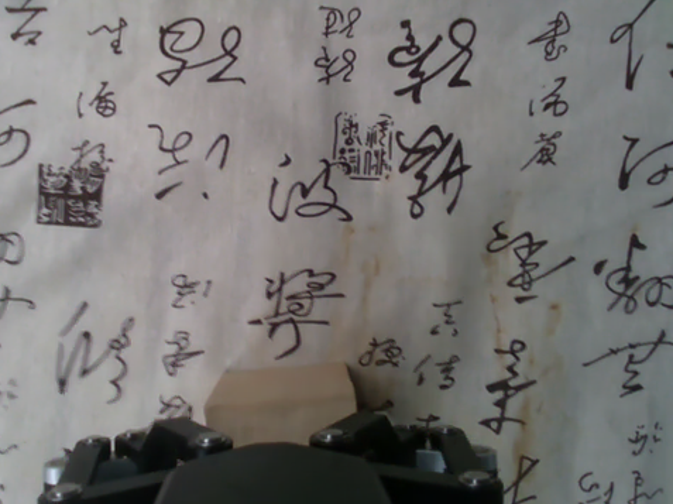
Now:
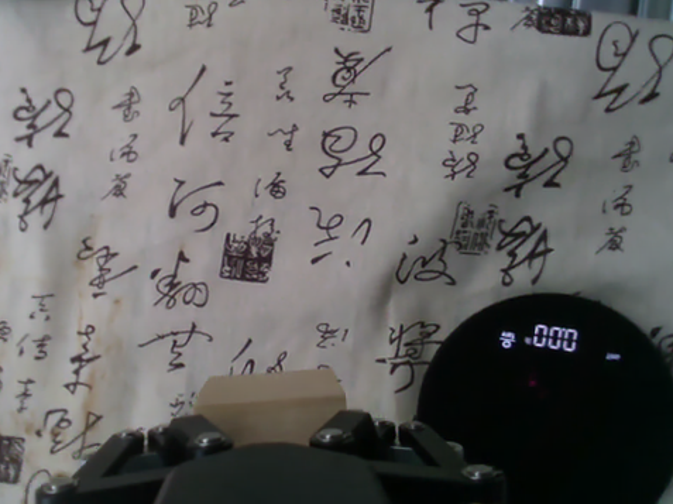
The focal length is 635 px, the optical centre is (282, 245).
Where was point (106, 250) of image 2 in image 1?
[528, 238]
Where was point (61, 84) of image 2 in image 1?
[460, 12]
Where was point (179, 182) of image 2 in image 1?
[631, 141]
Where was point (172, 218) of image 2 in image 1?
[623, 190]
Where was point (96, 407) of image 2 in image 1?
[532, 449]
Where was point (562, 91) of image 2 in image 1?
out of view
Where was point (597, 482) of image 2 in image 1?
out of view
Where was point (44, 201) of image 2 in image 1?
[445, 175]
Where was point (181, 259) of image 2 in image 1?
[634, 245]
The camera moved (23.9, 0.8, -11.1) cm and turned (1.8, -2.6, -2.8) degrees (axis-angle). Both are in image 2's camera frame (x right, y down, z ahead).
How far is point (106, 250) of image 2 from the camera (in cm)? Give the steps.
In image 1: (528, 238)
Lens distortion: small
With the camera's turn undone = (528, 238) rotated by (-1.8, 2.6, 2.8) degrees = (561, 271)
Parallax in x = 561 - 106 = 455 px
Pixels from centre = 561 - 282 = 279 px
Depth = (focal length * move right - pixels from centre * move ahead) / parallax = (635 * 23.9 - 279 * (-11.1)) / 455 = (15176.5 - (-3096.9)) / 455 = 18273.4 / 455 = 40.2 cm
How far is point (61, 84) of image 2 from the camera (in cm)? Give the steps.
In image 1: (460, 12)
Lens distortion: small
With the camera's turn undone = (460, 12) rotated by (-1.8, 2.6, 2.8) degrees = (500, 41)
Parallax in x = 500 - 61 = 439 px
Pixels from centre = 500 - 282 = 218 px
Depth = (focal length * move right - pixels from centre * move ahead) / parallax = (635 * 23.9 - 218 * (-11.1)) / 439 = (15176.5 - (-2419.8)) / 439 = 17596.3 / 439 = 40.1 cm
